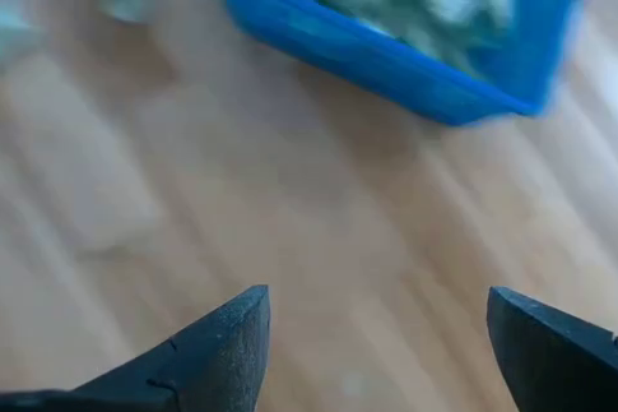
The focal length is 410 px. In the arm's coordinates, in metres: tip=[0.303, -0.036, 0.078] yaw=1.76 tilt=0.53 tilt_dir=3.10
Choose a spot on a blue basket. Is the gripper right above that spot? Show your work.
Blue basket: at (294, 24)
Where the gripper would land: (342, 298)
Offset right in the image: about -0.026 m
Offset up in the image: about 0.115 m
Image right, in the arm's axes = (cos(yaw), sin(yaw)) = (cos(1.76), sin(1.76)) = (-0.188, 0.982)
Image up, in the arm's axes = (-sin(yaw), cos(yaw)) = (-0.982, -0.188)
Move = offset right * image right + offset up * image up = -0.026 * (-0.188, 0.982) + 0.115 * (-0.982, -0.188) = (-0.108, -0.047) m
Goal = tip + move = (0.303, -0.036) + (-0.108, -0.047) = (0.195, -0.083) m
Distance to move = sqrt((-0.108)^2 + (-0.047)^2) = 0.118 m
Lined up (within 0.02 m)? 0.118 >= 0.02, so no
